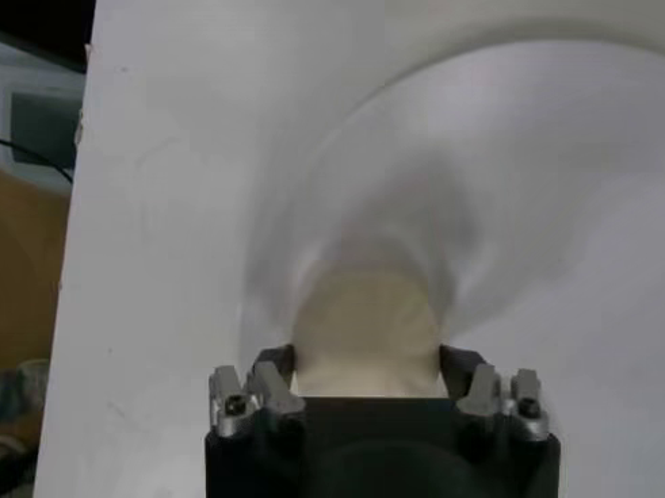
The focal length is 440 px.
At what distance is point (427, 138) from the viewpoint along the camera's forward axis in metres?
0.22

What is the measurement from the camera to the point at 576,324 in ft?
0.77

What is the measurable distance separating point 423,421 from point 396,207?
0.11m

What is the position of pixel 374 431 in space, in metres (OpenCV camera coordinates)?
(0.014, 0.062, 0.150)

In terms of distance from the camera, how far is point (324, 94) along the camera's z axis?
0.808 ft

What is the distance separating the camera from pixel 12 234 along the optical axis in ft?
3.45

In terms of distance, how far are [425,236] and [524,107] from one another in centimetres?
8.1

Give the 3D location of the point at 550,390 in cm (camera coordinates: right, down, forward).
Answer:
(11.9, 7.7, 23.7)

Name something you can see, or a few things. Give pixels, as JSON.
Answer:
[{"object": "bun", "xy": [365, 337]}]

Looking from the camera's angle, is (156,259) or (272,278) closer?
(272,278)

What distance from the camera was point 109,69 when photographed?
259 millimetres

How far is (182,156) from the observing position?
256 mm

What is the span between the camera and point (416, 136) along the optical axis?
0.730ft

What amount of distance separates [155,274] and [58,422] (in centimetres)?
11.0

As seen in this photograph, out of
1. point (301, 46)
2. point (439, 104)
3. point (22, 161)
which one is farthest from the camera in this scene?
point (22, 161)

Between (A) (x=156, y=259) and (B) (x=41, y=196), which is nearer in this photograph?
(A) (x=156, y=259)

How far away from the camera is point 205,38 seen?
0.827ft

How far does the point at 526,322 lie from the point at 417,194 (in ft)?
0.30
